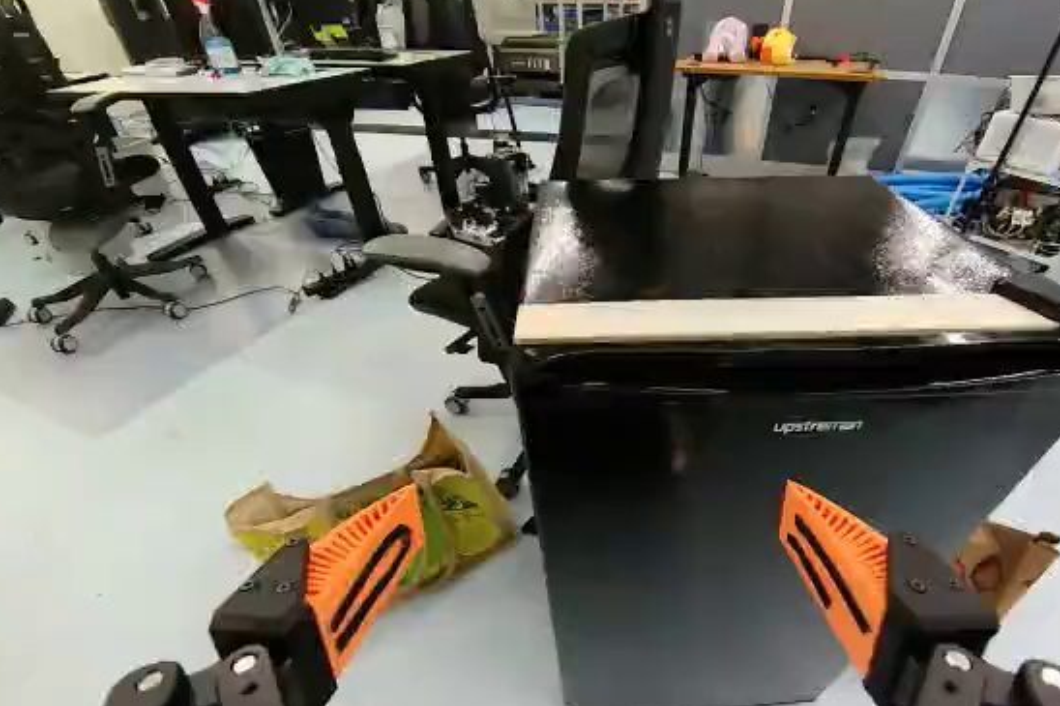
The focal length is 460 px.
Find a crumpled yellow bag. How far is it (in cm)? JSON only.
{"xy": [469, 519], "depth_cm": 98.9}
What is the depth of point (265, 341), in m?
1.780
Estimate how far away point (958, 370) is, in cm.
33.4
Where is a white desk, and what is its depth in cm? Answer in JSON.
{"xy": [250, 86], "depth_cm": 133.3}
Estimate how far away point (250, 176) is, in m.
3.431
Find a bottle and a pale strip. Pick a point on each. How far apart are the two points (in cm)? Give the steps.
Bottle: pixel (217, 41), depth: about 152.7 cm
Pale strip: pixel (772, 316), depth: about 35.4 cm
Offset in the image plane: about 185.0 cm
Depth offset = 152.7 - 35.4 = 117.3 cm
Total distance = sqrt(offset in the image plane^2 + depth offset^2) = sqrt(185.0^2 + 117.3^2) = 219.1 cm
